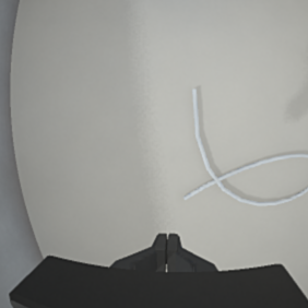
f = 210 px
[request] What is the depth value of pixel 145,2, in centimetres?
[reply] about 21.0 cm
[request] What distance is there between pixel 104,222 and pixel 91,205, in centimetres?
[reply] about 2.5 cm
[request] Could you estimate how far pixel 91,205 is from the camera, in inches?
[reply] about 9.7 in
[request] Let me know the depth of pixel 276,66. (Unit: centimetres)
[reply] about 19.8 cm
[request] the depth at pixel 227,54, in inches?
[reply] about 8.1 in
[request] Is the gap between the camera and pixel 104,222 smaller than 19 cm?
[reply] no
